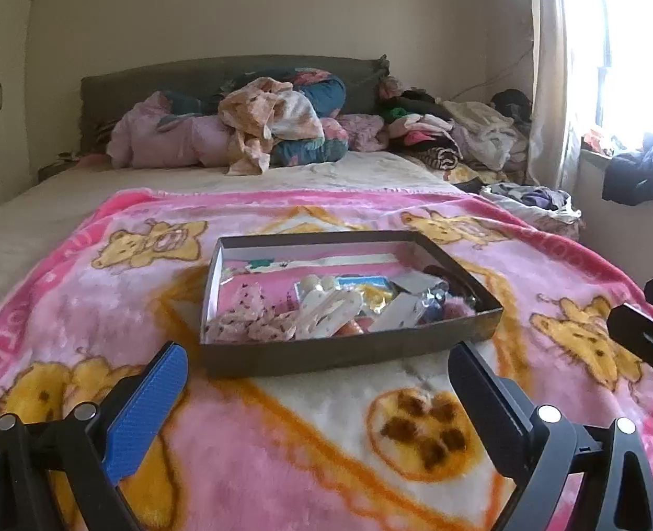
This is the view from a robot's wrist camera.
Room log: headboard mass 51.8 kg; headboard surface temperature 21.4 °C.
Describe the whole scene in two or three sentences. A bed with a dark headboard is covered by a pink blanket with yellow cartoon animals, and an open, shallow box of assorted small items sits on it. Crumpled bedding and heaps of clothes are piled toward the back, near a bright window on the right. Black gripper parts reach in from the lower left and right edges.
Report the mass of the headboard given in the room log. The headboard's mass is 51.8 kg.
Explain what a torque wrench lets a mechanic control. A torque wrench lets a mechanic control how much turning force is applied when tightening a bolt or nut.
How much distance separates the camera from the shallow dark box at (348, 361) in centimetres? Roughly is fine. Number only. 27
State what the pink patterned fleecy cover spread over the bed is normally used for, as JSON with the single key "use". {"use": "keeping a person warm in bed"}
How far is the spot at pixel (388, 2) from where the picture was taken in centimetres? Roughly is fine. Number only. 178
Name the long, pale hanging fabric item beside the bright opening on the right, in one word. Curtain
